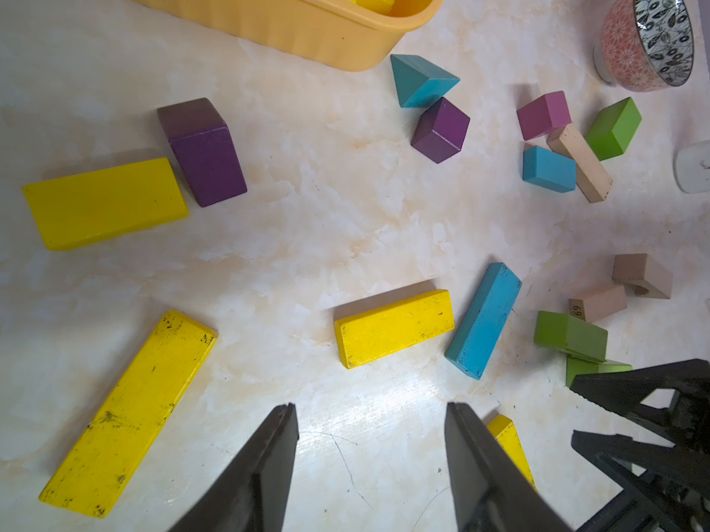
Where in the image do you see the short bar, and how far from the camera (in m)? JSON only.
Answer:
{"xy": [395, 328], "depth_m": 0.211}

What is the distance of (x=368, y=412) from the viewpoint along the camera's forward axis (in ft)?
0.713

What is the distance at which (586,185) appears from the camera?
12.13 inches

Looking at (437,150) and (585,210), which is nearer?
(437,150)

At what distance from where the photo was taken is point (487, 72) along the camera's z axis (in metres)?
0.272

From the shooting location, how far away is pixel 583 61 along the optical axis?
32.9 cm

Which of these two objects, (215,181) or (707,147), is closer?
(215,181)

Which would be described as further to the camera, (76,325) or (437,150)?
(437,150)

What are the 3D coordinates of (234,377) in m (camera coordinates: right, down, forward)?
(-0.072, 0.063, 0.186)

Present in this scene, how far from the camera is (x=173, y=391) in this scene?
0.163 meters

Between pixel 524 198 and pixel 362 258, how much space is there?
183mm

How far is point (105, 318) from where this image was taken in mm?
165

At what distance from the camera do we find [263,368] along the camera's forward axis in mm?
193

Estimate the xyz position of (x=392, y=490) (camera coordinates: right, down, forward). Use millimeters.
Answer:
(28, 154, 222)

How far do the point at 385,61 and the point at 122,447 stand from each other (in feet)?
0.933

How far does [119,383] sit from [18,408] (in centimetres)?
4.5

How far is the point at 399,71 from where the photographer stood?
22.7cm

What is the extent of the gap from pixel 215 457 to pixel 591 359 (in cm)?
31.6
